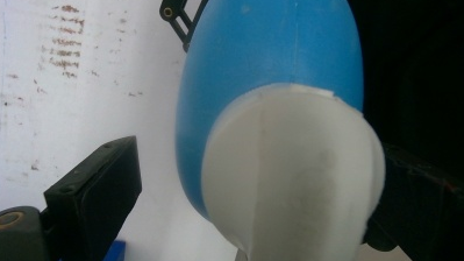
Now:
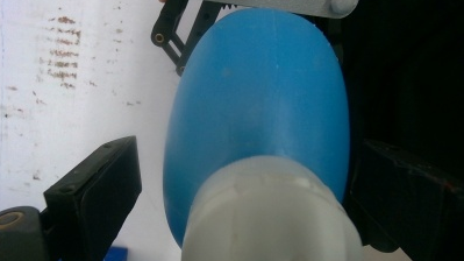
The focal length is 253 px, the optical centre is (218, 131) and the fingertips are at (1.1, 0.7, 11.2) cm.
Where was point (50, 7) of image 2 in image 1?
out of view
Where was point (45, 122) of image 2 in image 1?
[46, 112]
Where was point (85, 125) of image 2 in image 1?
[86, 115]
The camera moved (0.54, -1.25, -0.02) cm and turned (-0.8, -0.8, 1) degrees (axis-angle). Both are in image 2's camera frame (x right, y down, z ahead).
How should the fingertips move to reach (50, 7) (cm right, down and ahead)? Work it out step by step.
In image 1: out of view, so can't triangulate
Depth by eye ≈ 25.7 cm
Right of the camera ≈ -17.3 cm
Down from the camera ≈ -12.7 cm
From the fingertips = (right, down, depth) − fingertips = (-17.3, -12.7, 25.7) − (1.1, 0.7, 11.2) = (-18.4, -13.4, 14.5) cm
Between the fingers? no
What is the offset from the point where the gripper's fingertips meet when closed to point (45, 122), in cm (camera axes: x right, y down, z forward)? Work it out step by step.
In image 1: (46, 112)
Lens distortion: small, but the shift is too small to rely on once the turn is undone
Depth by eye ≈ 28.1 cm
Right of the camera ≈ -19.4 cm
Down from the camera ≈ -1.0 cm
From the fingertips = (right, down, depth) − fingertips = (-19.4, -1.0, 28.1) − (1.1, 0.7, 11.2) = (-20.5, -1.7, 16.9) cm
Between the fingers? no
